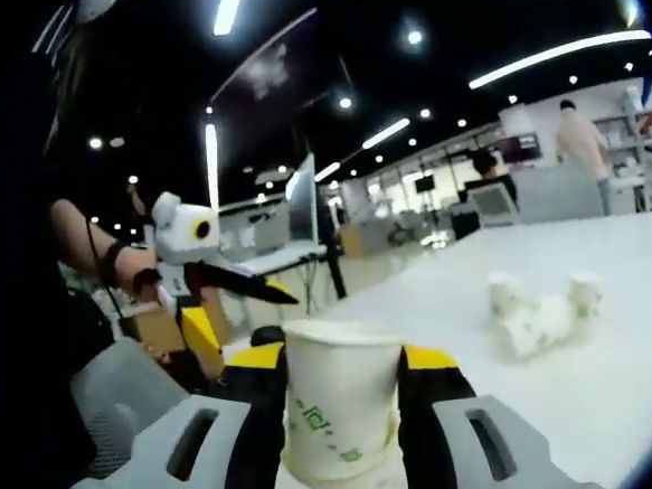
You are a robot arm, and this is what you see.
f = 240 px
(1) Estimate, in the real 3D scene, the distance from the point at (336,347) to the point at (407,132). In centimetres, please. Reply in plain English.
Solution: The point at (407,132) lies at a distance from the point at (336,347) of about 587 centimetres.
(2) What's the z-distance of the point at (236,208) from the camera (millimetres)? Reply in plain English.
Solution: Along the camera's viewing axis, the point at (236,208) is 5480 millimetres out.
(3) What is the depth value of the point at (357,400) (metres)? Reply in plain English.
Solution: The range from the camera to the point at (357,400) is 0.08 metres.
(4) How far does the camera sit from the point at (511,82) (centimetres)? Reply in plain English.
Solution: In this image, the depth of the point at (511,82) is roughly 247 centimetres.
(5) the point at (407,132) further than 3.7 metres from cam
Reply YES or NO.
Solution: YES
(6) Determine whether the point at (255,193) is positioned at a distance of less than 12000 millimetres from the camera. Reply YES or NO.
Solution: YES
